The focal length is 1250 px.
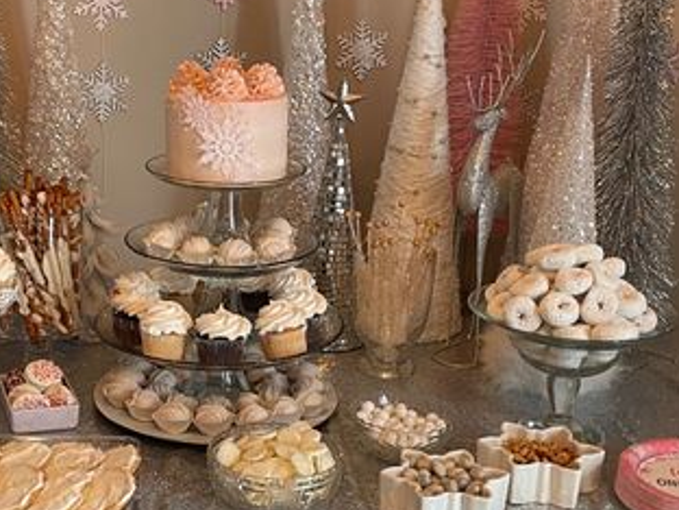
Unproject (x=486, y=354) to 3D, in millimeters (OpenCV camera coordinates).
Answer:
(217, 149, 1887)

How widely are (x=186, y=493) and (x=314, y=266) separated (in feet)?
1.95

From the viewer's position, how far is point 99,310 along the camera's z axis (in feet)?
6.25

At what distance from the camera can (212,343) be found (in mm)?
1622

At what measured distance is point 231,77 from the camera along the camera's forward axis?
165 cm

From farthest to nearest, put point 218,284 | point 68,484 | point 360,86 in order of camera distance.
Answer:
1. point 360,86
2. point 218,284
3. point 68,484

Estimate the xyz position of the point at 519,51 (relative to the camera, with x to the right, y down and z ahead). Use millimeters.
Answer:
(291, -331, 2106)

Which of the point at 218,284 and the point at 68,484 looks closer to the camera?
the point at 68,484

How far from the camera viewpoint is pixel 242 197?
2.08 metres

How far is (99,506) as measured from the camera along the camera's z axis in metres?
1.41

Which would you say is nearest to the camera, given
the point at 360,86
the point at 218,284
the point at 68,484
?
the point at 68,484

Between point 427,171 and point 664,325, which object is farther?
point 427,171

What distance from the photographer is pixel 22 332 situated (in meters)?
1.93

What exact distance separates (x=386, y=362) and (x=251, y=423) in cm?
35

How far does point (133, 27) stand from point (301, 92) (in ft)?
1.05

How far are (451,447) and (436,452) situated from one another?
3 cm

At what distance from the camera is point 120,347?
1672 millimetres

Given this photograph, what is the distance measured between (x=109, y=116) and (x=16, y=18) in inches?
8.6

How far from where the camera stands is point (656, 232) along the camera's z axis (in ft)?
6.49

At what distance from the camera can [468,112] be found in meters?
2.09

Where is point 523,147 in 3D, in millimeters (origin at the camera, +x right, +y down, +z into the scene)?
(305, -179, 2144)

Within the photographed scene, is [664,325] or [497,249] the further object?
[497,249]

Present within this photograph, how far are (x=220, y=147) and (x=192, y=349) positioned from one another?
0.88 ft
